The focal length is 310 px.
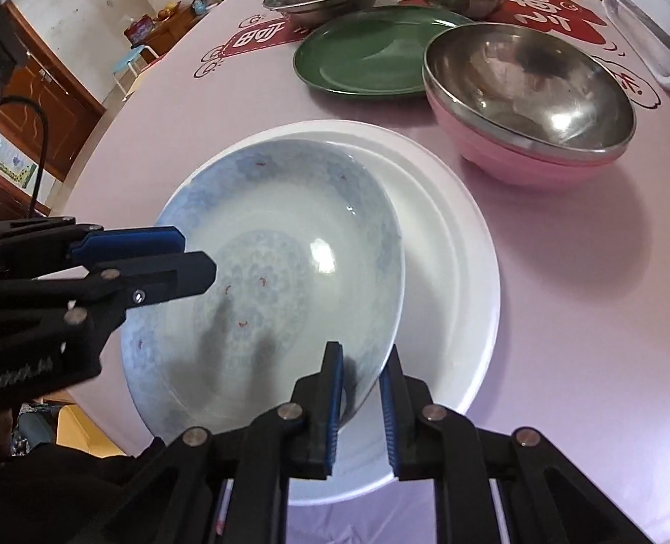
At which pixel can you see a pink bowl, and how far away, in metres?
(526, 159), 0.107 metres

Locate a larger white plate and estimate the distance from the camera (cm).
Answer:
[450,277], 14.1 cm

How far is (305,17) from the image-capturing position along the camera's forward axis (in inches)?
10.04

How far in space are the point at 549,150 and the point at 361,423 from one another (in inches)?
5.81

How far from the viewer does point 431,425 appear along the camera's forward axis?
0.233ft

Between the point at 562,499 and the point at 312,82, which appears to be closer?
the point at 562,499

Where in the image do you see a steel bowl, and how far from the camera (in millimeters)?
[531,79], 133 millimeters

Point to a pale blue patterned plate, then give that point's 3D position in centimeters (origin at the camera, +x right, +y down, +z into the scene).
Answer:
[277, 246], at (-3.2, -1.4, 17.3)

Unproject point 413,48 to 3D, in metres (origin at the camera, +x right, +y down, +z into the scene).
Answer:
(0.066, -0.202, 0.220)

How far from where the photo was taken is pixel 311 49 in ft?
0.787

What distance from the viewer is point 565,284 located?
0.134 m

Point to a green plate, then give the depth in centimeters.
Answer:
[384, 51], 22.8 centimeters

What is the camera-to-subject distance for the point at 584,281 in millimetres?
130

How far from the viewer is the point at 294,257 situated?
0.550 feet

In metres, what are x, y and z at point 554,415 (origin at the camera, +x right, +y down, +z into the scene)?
(0.108, 0.073, 0.114)

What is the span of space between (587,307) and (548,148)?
3.59 inches

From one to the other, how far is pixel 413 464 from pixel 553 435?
0.350ft

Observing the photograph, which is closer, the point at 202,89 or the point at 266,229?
the point at 266,229

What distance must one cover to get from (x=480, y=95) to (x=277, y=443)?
0.194m

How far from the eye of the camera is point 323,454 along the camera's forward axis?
0.225 ft

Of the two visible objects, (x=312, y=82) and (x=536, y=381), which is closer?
(x=536, y=381)

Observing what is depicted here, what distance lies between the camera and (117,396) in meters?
0.187
